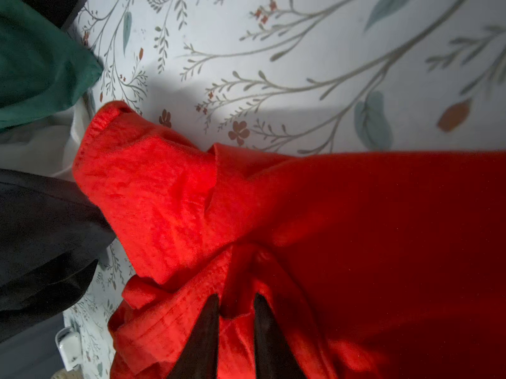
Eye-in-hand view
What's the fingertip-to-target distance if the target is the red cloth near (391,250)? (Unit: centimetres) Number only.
6.6
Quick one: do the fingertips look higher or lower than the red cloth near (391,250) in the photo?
lower
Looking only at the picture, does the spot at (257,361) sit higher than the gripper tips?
no
